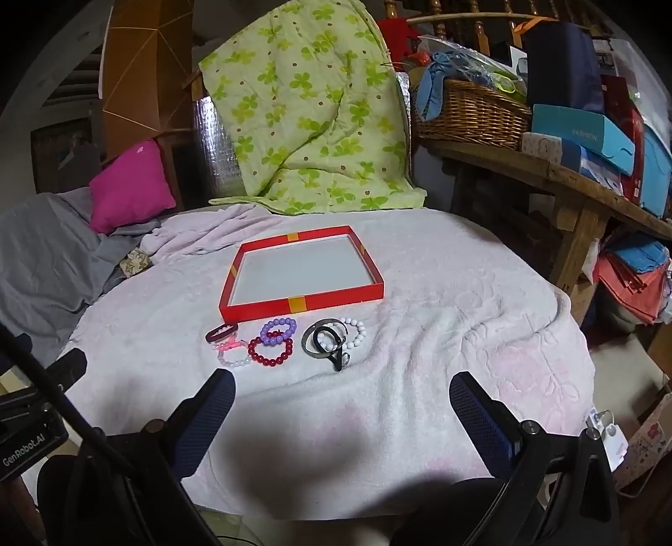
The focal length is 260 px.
Between the point at (308,225) and the point at (416,150), what's the distance (millimeters)? Answer in JSON.
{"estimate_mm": 722}
How much distance separates the camera from the point at (290,385) (millimeters)? Answer in JSON.
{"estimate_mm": 294}
Length of the straight line joining the point at (467,190) and the point at (144,383) (millimeters)? Answer in JSON.
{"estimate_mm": 1383}
How much farther than the point at (144,338) is the point at (308,225) from the camera (millimeters)? Answer in JSON.
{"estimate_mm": 372}
Report the depth value at the point at (309,447). Measure in millimeters. Answer in JSON.
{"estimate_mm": 237}
